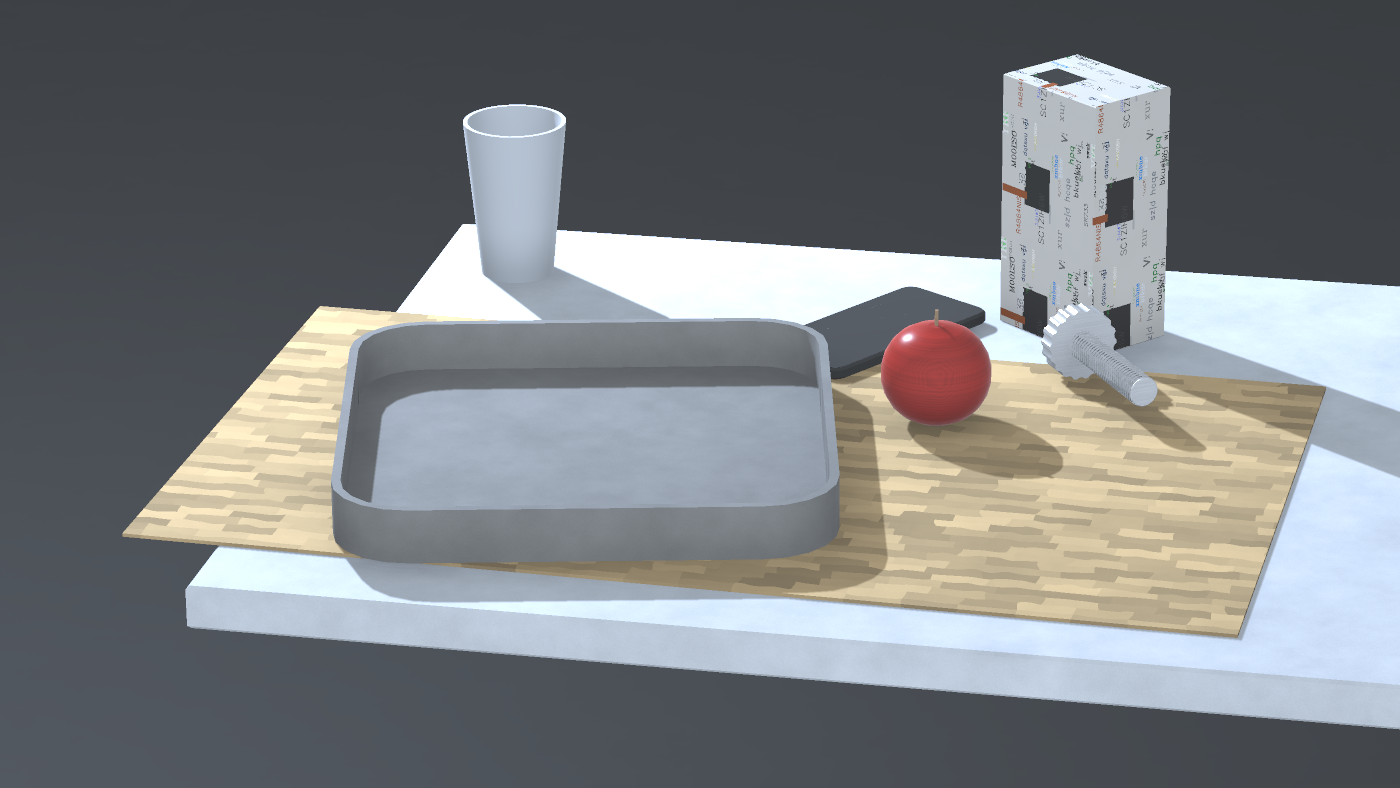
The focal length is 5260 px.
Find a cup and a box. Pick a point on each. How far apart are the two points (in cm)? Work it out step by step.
Cup: pixel (515, 188), depth ≈ 357.4 cm
Box: pixel (1084, 196), depth ≈ 343.1 cm
Difference across the image ≈ 37.6 cm
Depth difference = 357.4 − 343.1 = 14.3 cm
Straight-line distance = √(difference across the image² + depth difference²) = √(37.6² + 14.3²) = 40.2 cm
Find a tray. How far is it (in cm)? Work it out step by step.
Position in the image: (586, 441)
Edge pixels: (336, 443), (835, 437)
Apparent span = √((835 − 336)² + (443 − 437)²) = 499 px
Actual span ≈ 30.8 cm
Depth = focal length × actual span / apparent span = 5260 × 30.8 / 499 = 324.7 cm
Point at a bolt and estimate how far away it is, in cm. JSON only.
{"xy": [1092, 352], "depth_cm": 338.8}
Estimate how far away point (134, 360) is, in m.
5.41
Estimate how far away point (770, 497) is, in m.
3.24
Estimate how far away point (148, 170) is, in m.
5.96
